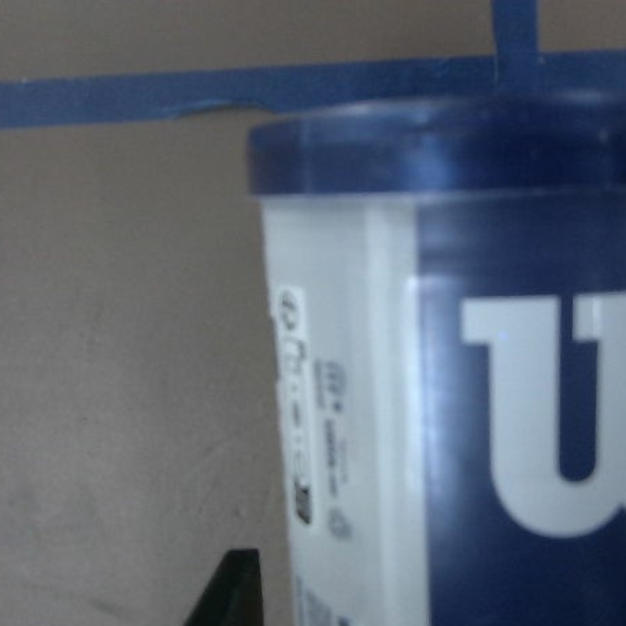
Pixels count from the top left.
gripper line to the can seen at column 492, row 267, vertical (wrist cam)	Up by 0.07 metres
